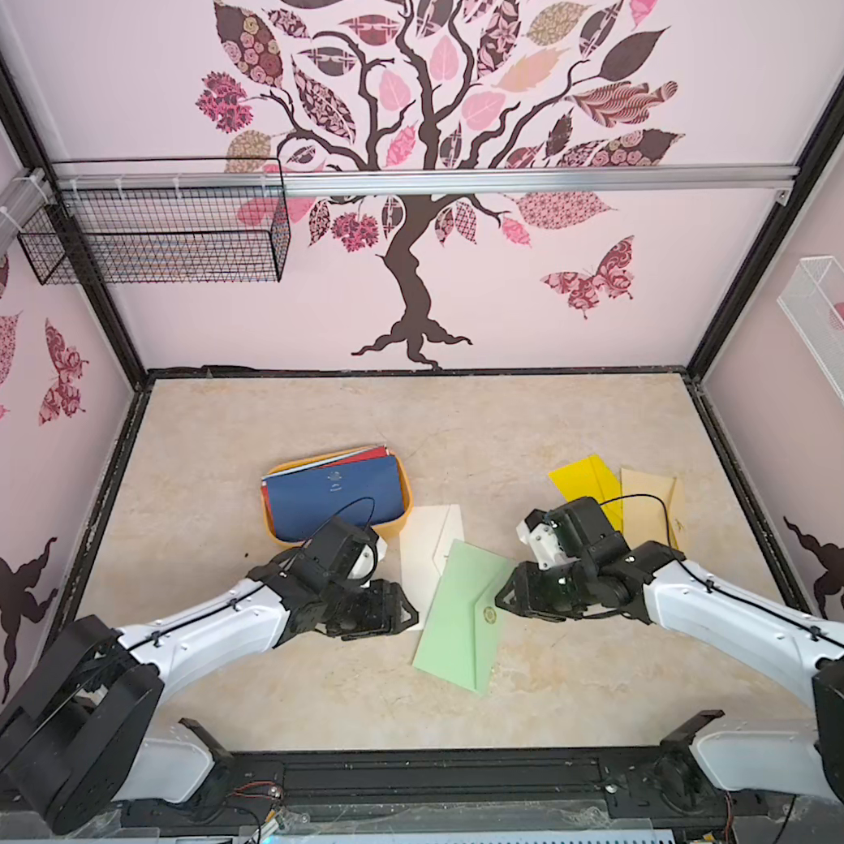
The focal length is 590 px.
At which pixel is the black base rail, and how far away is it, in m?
(613, 792), 0.744 m
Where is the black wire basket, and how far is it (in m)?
(66, 242), 1.000 m
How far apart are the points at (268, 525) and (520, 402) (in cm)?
56.0
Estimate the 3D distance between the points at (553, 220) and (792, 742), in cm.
82.1
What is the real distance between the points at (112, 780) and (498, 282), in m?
0.971
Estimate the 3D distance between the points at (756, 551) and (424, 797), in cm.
66.2
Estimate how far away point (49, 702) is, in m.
0.457
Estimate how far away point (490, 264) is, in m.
1.105
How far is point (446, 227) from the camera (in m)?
1.050
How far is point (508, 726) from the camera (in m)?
0.807
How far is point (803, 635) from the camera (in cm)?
48.0
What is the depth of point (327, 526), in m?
0.695
